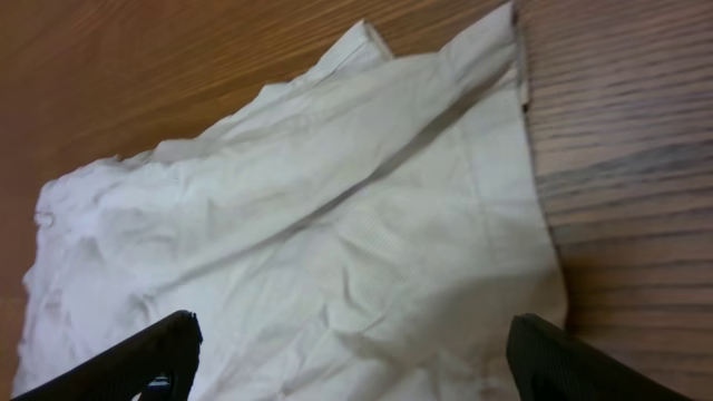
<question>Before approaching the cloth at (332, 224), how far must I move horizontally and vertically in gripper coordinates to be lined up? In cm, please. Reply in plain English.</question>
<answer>Aligning the claw with the cloth at (332, 224) in the gripper's frame takes 1.3 cm to the left and 3.4 cm down.</answer>
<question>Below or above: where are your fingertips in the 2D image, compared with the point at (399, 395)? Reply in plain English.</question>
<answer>In the 2D image, the fingertips are above the point at (399, 395).</answer>
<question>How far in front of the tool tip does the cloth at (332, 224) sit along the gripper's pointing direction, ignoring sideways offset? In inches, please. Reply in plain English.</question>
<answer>The axial distance from the jaws to the cloth at (332, 224) is 4.8 in.</answer>
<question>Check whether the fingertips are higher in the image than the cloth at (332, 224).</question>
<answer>No.</answer>
